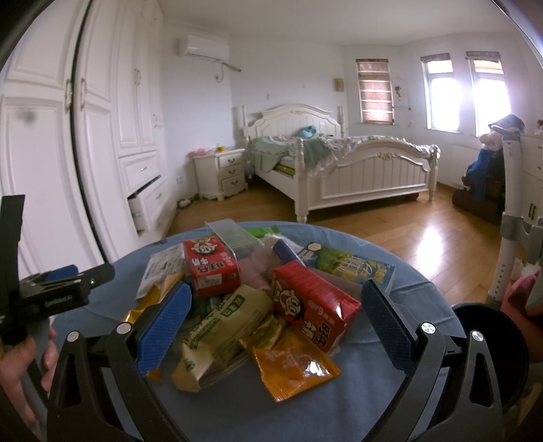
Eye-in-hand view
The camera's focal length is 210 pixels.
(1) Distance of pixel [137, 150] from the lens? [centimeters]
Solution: ~115 centimeters
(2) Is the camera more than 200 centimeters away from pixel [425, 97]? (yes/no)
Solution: Yes
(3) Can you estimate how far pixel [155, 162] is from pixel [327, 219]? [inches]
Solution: ~63 inches
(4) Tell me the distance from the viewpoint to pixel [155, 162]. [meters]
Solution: ~1.57 meters
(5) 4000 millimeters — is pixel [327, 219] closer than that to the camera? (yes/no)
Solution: Yes
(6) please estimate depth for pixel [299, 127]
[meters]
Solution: ~3.28 meters
